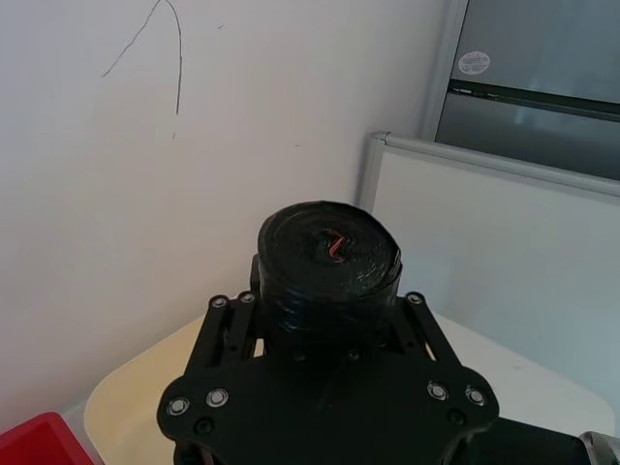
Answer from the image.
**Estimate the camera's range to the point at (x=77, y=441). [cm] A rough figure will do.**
37 cm

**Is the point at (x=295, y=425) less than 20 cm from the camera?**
yes

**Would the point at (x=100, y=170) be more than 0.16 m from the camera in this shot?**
yes

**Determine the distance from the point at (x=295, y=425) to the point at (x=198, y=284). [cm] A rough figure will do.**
45 cm

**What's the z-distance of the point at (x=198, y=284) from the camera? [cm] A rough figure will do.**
52 cm

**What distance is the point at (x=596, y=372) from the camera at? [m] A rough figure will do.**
0.65 m

